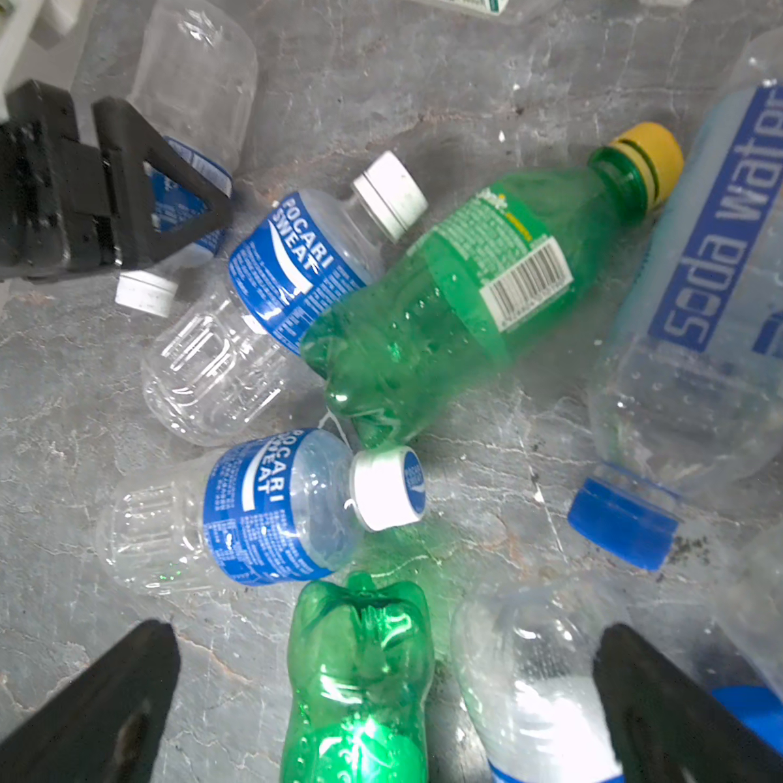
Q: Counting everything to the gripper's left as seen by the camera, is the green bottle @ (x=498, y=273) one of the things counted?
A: no
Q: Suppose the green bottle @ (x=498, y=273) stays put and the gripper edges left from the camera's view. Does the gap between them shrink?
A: no
